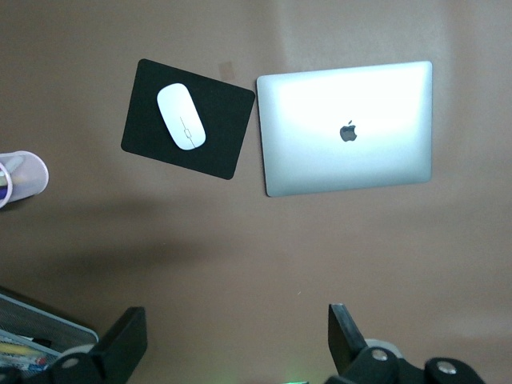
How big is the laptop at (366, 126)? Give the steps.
Actual span: about 30.2 cm
Endpoints: (262, 136), (431, 121)
Span in pixels = sqrt((431 - 262)^2 + (136 - 121)^2) = 170 px
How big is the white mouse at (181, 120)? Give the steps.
Actual span: about 11.2 cm
Endpoints: (167, 85), (193, 148)
Span in pixels = sqrt((193 - 167)^2 + (148 - 85)^2) = 68 px
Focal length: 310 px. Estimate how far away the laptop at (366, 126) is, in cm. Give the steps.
Distance from the camera = focal length * actual span / span in pixels = 310 * 30.2 / 170 = 55.1 cm
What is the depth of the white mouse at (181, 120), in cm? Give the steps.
Distance from the camera = focal length * actual span / span in pixels = 310 * 11.2 / 68 = 51.1 cm
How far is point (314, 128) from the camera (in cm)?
54.2
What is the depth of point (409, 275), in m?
0.606
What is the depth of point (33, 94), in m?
0.528
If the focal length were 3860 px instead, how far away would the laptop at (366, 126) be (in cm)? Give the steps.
Distance from the camera = focal length * actual span / span in pixels = 3860 * 30.2 / 170 = 685.7 cm
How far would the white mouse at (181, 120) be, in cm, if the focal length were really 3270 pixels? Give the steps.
Distance from the camera = focal length * actual span / span in pixels = 3270 * 11.2 / 68 = 538.6 cm
